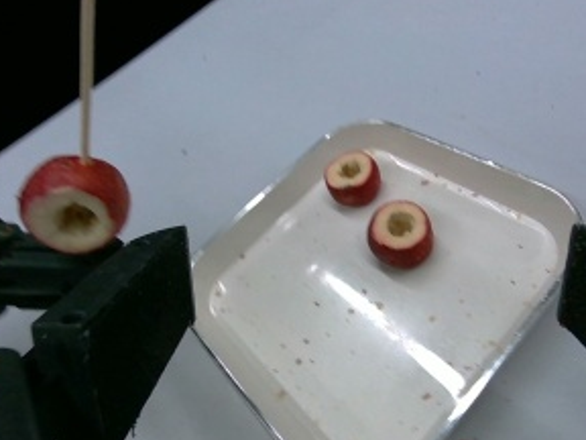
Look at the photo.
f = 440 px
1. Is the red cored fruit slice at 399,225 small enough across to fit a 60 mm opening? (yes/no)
yes
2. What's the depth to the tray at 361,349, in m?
Looks like 0.190 m.
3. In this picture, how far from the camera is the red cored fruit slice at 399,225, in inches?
The depth is 8.1 in.
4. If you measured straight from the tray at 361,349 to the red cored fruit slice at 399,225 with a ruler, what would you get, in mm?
About 59 mm, straight-line.
